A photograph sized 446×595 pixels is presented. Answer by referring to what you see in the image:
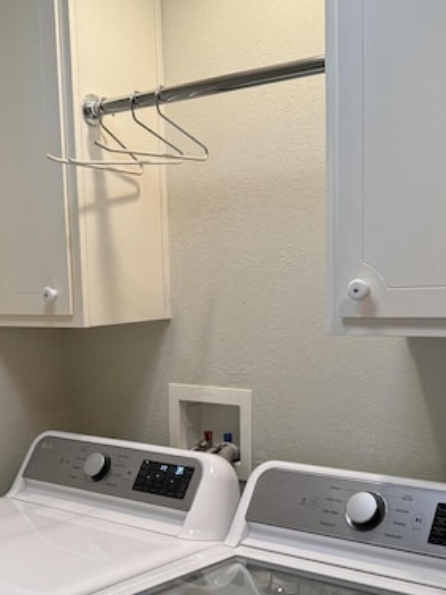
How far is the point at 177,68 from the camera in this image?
90.0 inches

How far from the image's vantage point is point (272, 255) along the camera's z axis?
2143 mm

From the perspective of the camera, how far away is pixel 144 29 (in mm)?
2264

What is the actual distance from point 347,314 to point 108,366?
978 mm

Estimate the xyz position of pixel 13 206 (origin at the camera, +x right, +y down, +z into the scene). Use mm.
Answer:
(-494, -213, 2210)

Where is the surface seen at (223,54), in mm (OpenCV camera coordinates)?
(-3, -541, 2195)

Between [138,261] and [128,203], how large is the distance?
0.14 metres

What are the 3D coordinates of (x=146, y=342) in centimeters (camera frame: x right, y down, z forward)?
(-20, 12, 239)

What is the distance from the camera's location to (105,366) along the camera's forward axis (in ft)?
8.16

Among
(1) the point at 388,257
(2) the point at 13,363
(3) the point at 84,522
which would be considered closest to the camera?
(1) the point at 388,257

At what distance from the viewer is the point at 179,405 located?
2.32 metres

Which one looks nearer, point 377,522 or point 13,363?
point 377,522

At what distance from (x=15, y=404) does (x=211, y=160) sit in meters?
0.80

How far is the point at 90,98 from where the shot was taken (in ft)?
6.87

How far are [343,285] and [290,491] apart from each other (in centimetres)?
43

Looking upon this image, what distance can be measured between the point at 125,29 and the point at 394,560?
1310 millimetres

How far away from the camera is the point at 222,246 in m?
2.23

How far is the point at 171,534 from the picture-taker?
1905mm

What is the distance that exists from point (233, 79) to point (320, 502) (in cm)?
81

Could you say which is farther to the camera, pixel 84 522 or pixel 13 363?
pixel 13 363

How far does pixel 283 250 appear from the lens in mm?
2125

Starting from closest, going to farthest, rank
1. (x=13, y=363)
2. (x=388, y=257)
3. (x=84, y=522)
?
(x=388, y=257) → (x=84, y=522) → (x=13, y=363)

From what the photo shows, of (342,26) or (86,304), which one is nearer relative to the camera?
(342,26)
